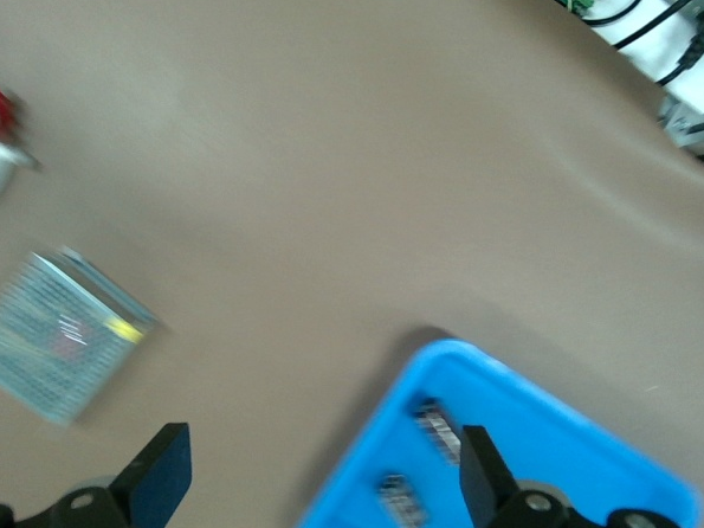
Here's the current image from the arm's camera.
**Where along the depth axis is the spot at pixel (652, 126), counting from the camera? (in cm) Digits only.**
43

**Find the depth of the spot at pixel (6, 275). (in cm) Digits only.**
41

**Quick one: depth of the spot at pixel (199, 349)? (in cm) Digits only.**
43

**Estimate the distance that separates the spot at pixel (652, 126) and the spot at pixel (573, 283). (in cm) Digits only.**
16

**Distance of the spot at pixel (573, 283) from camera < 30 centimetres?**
No.

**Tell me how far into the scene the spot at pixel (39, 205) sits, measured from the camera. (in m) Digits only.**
0.41

